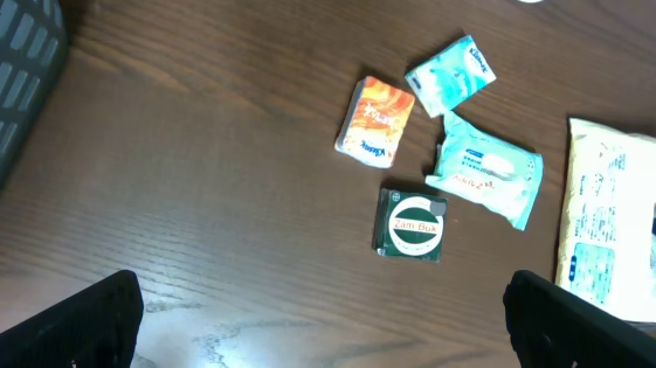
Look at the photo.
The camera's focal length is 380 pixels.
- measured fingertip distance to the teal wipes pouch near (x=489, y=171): 0.322 metres
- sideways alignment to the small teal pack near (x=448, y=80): 0.124 metres right
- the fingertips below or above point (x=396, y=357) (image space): above
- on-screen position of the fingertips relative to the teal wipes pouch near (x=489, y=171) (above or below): below
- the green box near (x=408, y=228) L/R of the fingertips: right
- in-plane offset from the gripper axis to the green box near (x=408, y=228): 0.084 metres right, 0.145 metres down
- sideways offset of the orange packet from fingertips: 0.056 metres right
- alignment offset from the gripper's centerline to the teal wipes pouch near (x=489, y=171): 0.165 metres right, 0.102 metres down
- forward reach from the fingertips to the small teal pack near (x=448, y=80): 0.293 metres
